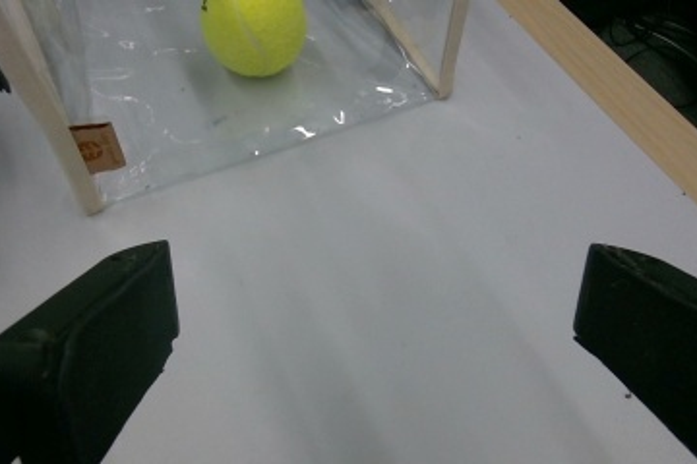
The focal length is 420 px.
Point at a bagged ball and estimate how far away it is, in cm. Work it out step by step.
Location: (254, 33)
Edges: (204, 38), (304, 38)
Size in pixels = 304 - 204 = 100 px
True size ~ 6.3 cm
Distance = focal length * true size / size in pixels = 420 * 6.3 / 100 = 26.5 cm
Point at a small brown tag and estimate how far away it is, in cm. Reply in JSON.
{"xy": [90, 147], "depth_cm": 19.7}
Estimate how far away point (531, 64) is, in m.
0.34
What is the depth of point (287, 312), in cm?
21.7
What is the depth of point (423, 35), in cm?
32.5
